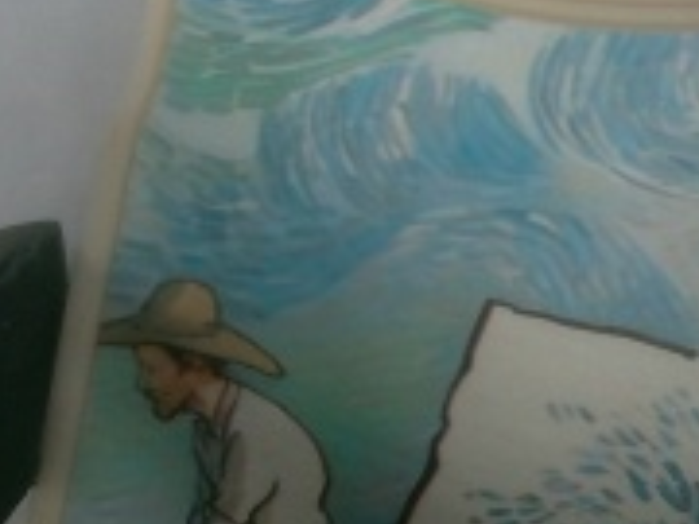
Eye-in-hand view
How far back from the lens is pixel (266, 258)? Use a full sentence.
Pixel (266, 258) lies at roughly 77 mm from the camera.
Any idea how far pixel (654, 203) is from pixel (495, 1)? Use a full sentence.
distance from pixel (654, 203) to pixel (495, 1) is roughly 24 mm
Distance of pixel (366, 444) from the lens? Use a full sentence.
The picture puts pixel (366, 444) at a depth of 76 mm.
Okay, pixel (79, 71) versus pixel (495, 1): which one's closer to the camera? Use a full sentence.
From the camera's viewpoint, the closer of pixel (79, 71) and pixel (495, 1) is pixel (495, 1).
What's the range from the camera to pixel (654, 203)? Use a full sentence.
From the viewpoint of this photo, pixel (654, 203) is 77 mm away.
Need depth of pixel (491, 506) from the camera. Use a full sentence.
In camera coordinates, pixel (491, 506) has a depth of 76 mm.
